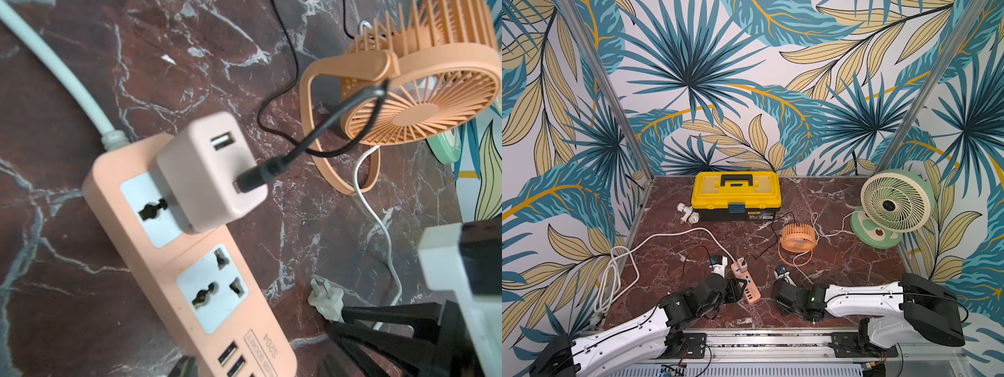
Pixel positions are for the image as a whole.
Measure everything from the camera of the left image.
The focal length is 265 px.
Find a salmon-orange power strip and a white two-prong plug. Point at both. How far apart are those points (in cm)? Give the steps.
Salmon-orange power strip: at (207, 292), depth ~ 14.5 cm
White two-prong plug: at (326, 300), depth ~ 24.0 cm
Offset in the image plane ~ 9.7 cm
Depth offset = 24.0 - 14.5 = 9.5 cm
Straight-line distance = sqrt(offset in the image plane**2 + depth offset**2) = sqrt(9.7**2 + 9.5**2) = 13.6 cm
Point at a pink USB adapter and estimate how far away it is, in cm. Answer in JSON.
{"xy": [210, 173], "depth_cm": 10.3}
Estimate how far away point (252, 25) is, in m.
0.246
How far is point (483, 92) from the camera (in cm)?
22.0
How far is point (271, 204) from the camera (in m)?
0.224
